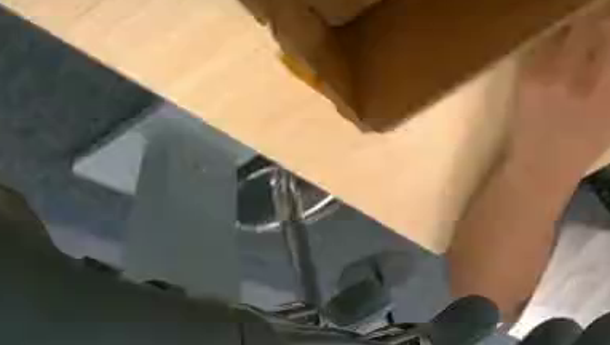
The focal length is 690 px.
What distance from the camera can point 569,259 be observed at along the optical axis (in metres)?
0.669

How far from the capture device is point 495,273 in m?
0.610

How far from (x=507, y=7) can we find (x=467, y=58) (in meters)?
0.026

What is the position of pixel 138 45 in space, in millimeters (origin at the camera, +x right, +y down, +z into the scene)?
(-91, -72, 416)

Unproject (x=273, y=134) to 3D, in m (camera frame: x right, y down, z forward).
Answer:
(-0.020, -0.026, 0.499)

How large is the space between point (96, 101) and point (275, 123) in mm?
1203

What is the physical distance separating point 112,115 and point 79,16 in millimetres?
1291

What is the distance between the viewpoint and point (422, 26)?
11.49 inches

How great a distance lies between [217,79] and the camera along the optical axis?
17.58 inches

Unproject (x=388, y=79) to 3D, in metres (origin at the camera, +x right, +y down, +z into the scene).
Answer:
(0.036, -0.039, 0.292)

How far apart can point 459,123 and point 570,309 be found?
0.860ft

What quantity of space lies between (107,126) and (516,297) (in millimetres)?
1250

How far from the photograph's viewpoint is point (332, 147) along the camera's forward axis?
0.526 m

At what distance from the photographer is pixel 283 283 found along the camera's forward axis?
2.466 meters

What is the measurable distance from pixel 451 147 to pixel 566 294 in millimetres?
227

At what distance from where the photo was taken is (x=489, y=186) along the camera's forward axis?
59.8 centimetres

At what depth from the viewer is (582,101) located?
463 mm

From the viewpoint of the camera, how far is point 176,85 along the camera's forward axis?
17.52 inches
